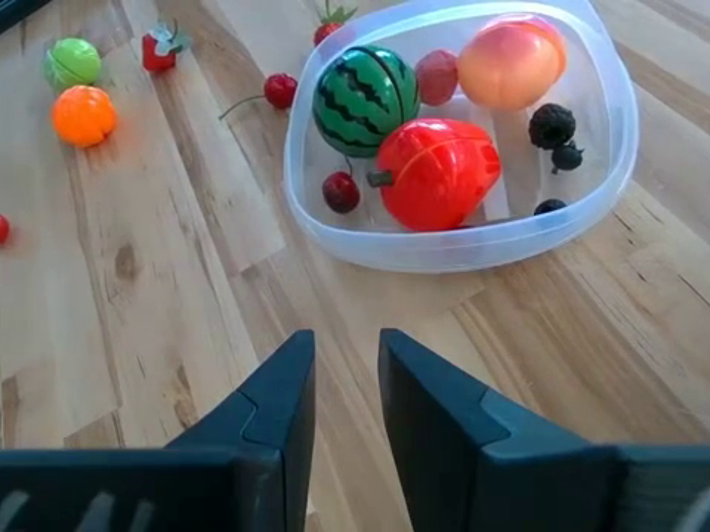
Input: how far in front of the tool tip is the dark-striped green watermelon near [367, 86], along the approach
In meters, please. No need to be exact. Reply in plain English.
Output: In the pointing direction, the distance still to close between the jaws and the dark-striped green watermelon near [367, 86] is 0.19 m.
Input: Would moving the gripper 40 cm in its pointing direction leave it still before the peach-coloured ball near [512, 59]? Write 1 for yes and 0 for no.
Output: 0
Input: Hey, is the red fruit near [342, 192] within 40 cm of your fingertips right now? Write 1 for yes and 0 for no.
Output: 1
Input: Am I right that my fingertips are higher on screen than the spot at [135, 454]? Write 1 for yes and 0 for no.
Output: 1.
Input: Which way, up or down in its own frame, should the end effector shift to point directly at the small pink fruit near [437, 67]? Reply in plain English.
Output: For pointing at the small pink fruit near [437, 67], the required vertical shift in the gripper's frame is up.
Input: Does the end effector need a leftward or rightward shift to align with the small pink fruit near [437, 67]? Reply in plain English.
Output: Compared with the jaws, the small pink fruit near [437, 67] is off to the right.
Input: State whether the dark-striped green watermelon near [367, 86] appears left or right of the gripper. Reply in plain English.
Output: To reach the dark-striped green watermelon near [367, 86], the hand has to go right.
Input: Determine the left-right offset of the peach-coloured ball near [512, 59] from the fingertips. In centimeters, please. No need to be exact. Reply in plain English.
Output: To line the gripper up with the peach-coloured ball near [512, 59], it needs to move 10 cm to the right.
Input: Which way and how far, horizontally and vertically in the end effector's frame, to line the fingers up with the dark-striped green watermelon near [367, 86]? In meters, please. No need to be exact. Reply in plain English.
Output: To center the dark-striped green watermelon near [367, 86] on the tool axis, the gripper moves 0.02 m to the right and 0.06 m up.
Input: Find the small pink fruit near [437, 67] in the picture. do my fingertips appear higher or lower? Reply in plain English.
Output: The fingertips are lower in the picture.
